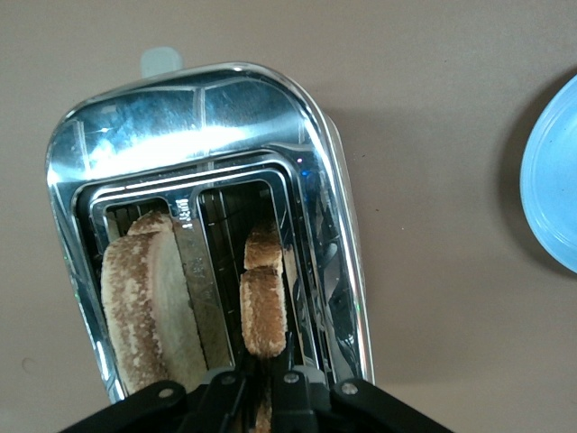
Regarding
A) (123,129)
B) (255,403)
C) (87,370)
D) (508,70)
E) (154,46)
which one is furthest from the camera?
(87,370)

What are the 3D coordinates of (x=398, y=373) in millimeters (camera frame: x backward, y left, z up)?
(-369, -115, -163)

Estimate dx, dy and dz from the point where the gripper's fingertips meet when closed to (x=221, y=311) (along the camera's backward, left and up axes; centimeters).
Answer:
(-1.7, 2.6, 1.5)

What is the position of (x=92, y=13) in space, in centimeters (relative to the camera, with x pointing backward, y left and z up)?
(-33.9, 19.5, 20.2)

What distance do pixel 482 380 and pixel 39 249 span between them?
0.51 meters

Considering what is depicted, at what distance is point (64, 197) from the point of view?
0.586 feet

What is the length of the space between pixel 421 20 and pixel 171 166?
0.26m

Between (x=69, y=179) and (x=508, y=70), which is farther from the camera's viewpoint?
(x=508, y=70)

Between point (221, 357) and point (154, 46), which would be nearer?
point (221, 357)

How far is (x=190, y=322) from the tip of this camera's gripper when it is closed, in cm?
4.2

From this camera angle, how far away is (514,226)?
0.32 meters

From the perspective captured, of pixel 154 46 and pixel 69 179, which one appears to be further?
pixel 154 46

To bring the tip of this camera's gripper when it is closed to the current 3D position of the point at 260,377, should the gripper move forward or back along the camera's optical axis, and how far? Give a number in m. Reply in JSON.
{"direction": "back", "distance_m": 0.029}

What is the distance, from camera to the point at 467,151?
1.026 feet

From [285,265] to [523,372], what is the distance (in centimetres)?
32.5

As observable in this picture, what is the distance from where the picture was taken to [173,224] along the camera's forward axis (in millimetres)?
168

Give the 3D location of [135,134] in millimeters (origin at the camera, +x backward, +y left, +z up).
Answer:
(-165, 74, 41)

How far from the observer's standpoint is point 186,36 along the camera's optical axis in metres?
0.33

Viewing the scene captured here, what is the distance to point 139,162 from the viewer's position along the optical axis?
16.7 centimetres

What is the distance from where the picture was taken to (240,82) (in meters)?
0.15

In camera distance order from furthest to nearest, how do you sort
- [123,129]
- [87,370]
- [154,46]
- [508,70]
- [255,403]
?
[87,370] > [154,46] > [508,70] > [123,129] > [255,403]

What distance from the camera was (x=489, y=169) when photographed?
313 mm

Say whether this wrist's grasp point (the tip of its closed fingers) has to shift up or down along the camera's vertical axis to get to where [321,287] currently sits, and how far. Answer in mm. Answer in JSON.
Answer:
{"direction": "up", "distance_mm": 30}

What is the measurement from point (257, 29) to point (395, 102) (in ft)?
0.47

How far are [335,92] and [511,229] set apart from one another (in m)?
0.21

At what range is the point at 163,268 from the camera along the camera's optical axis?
15.2cm

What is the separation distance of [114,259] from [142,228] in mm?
23
